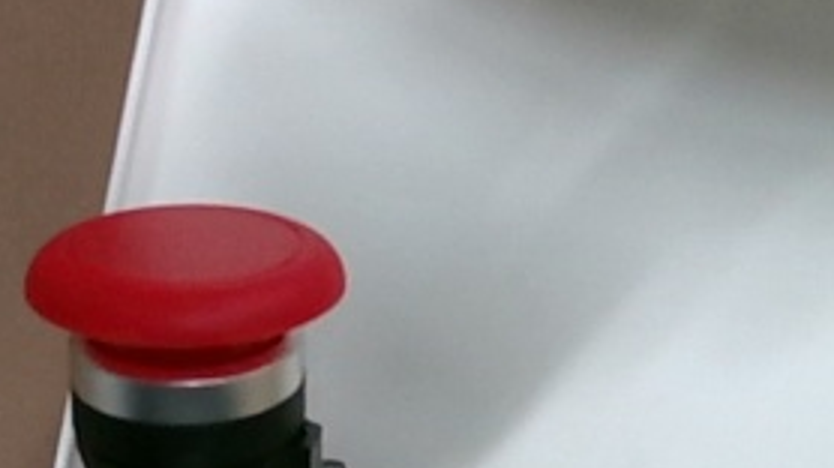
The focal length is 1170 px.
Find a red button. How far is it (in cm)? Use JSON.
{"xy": [178, 292], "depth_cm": 13.7}
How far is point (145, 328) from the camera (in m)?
0.135
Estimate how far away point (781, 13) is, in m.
0.237
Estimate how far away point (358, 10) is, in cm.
26.7
